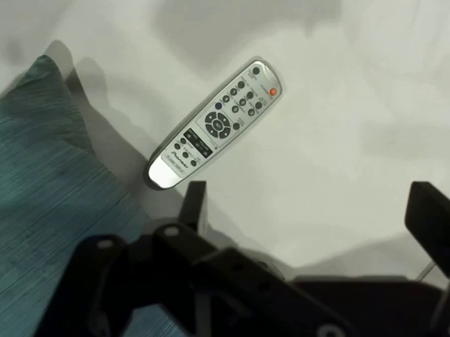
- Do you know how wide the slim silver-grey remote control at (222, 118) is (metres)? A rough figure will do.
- About 0.05 metres
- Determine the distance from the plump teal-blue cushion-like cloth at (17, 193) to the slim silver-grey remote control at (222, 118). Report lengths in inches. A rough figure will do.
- About 7 inches
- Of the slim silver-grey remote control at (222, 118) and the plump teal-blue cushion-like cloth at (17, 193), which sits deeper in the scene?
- The slim silver-grey remote control
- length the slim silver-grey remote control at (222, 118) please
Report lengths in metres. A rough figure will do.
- About 0.17 metres
